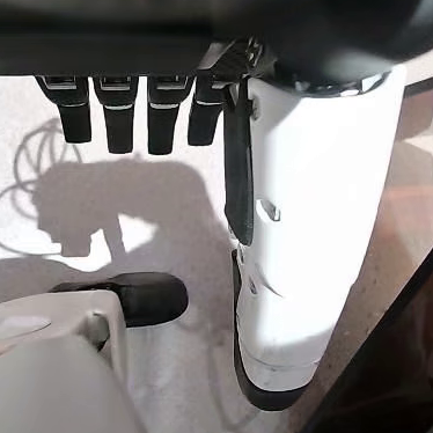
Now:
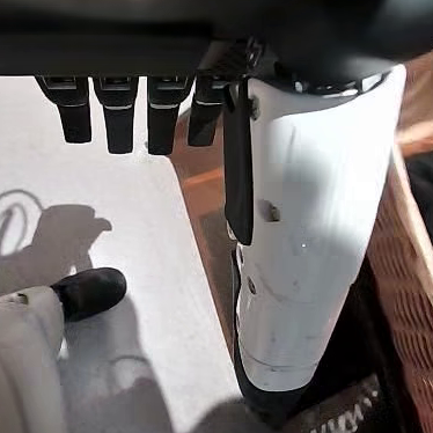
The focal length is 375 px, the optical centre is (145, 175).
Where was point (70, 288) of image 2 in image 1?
[125, 290]
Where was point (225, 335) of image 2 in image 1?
hidden
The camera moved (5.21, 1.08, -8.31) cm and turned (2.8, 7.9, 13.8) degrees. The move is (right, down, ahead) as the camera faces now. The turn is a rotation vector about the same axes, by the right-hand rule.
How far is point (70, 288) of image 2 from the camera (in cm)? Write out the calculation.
Match in image 1: (125, 290)
Lens distortion: small
With the camera's turn undone = (125, 290) rotated by (-2.8, -7.9, -13.8) degrees = (103, 320)
Shift in x = 103 - 70 = 33 px
Pixels from centre = 103 - 145 = -42 px
Depth = (focal length * move right - pixels from centre * move ahead) / shift = (375 * 5.21 - (-42) * (-8.31)) / 33 = (1953.75 - 349.02) / 33 = 1604.73 / 33 = 48.6 cm
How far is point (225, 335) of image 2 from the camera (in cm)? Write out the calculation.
Match in image 1: hidden, so can't triangulate
Depth: about 56.4 cm
